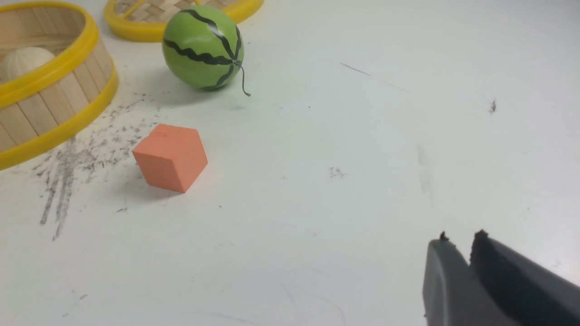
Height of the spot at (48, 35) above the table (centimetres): 3.3
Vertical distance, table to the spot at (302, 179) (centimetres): 0.0
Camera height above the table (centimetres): 21.8
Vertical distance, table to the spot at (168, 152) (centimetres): 3.4
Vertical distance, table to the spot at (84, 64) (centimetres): 5.0
